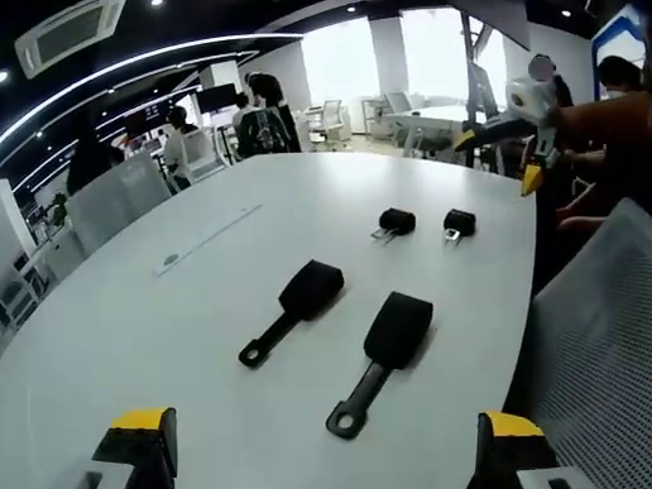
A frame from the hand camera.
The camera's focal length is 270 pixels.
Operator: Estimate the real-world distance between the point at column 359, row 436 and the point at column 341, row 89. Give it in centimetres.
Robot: approx. 476.2 centimetres
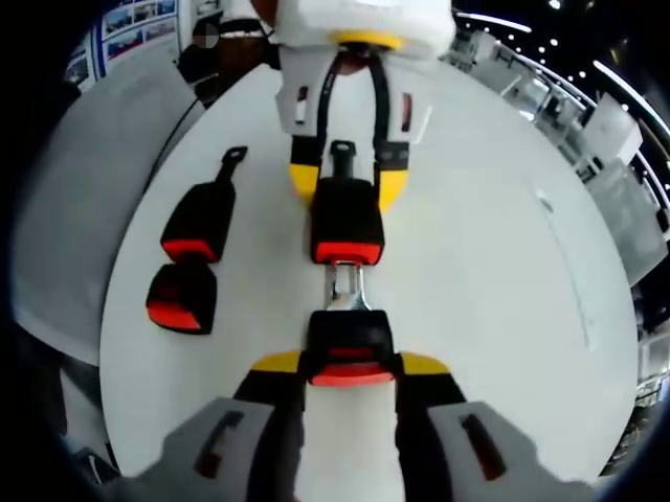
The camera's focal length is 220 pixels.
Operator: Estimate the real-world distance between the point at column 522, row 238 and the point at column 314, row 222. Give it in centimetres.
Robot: approx. 24.6 centimetres
